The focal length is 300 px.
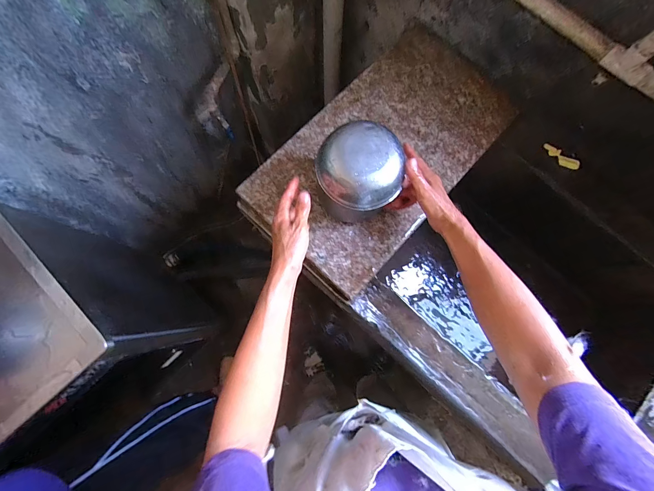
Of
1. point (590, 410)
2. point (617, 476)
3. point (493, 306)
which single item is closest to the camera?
point (617, 476)

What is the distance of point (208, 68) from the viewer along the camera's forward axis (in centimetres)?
80.3

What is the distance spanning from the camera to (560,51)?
0.533m

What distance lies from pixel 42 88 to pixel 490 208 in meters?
1.034

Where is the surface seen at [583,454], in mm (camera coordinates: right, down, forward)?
(204, 166, 237)

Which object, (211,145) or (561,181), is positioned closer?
(561,181)

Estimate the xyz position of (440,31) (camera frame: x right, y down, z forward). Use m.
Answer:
(0.249, -0.471, 0.655)

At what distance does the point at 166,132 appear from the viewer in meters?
0.868

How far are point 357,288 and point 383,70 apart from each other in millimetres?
473

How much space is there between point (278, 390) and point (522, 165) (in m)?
0.705

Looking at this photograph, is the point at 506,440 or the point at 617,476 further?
the point at 506,440

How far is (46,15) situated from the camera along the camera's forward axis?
1.630ft

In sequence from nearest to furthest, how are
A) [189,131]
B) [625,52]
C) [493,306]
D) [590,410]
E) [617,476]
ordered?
[617,476]
[590,410]
[493,306]
[625,52]
[189,131]

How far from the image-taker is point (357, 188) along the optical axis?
42.4 cm

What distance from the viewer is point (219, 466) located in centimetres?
27.3

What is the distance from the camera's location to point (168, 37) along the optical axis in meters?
0.672

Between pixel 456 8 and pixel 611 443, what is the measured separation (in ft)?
2.373

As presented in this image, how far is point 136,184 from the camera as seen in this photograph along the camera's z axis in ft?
2.996

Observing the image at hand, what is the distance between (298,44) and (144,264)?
94.1 centimetres

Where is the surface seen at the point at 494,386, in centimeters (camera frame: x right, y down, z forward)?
(29.9, 25.1, 53.3)

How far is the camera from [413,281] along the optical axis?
2.727 feet

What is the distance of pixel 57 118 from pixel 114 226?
0.427 metres

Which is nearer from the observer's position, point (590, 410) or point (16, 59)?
point (590, 410)
